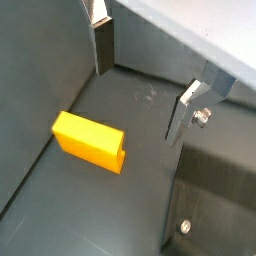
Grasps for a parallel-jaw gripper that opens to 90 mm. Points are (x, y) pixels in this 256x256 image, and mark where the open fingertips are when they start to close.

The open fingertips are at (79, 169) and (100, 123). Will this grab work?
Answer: Yes

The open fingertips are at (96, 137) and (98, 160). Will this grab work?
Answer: No

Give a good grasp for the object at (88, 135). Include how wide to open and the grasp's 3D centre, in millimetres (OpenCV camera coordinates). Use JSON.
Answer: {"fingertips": [[89, 175], [101, 123]], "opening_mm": 70, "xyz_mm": [-44, 20, 239]}

